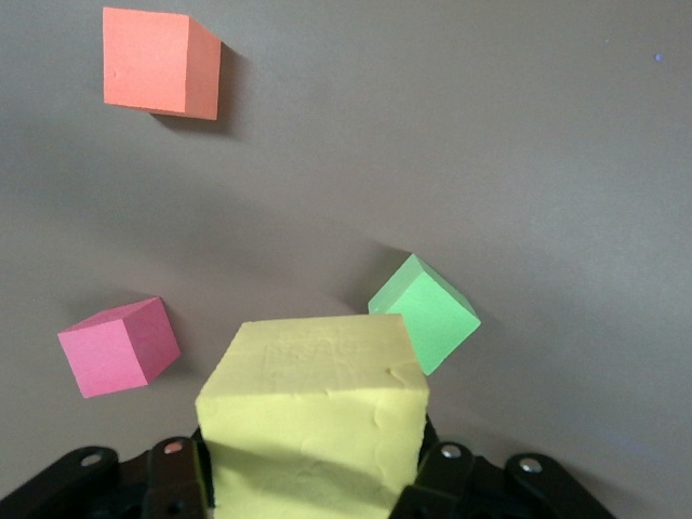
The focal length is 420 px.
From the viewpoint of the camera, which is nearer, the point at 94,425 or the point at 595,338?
the point at 595,338

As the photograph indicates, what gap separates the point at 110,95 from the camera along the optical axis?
0.954 ft

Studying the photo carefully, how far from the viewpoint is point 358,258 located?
36.5 cm

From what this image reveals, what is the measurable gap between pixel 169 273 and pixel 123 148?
0.372 ft

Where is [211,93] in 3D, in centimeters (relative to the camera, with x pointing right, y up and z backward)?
(-10.8, 13.3, -32.6)

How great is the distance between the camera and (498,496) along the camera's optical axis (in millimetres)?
103

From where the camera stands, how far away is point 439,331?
12.28 inches

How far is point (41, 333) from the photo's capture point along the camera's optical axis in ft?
1.323

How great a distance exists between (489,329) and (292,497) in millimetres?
287

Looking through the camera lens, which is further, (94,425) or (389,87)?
(94,425)

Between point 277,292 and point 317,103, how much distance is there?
0.165 meters

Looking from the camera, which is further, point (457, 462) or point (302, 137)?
point (302, 137)

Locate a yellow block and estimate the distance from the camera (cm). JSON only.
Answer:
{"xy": [311, 416], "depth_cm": 11.4}

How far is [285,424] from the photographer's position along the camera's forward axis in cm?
11.4

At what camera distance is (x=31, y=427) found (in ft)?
1.408

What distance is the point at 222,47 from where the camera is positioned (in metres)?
0.332

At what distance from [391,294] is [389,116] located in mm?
143

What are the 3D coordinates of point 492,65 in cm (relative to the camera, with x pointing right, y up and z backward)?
(11.1, 15.4, -32.2)
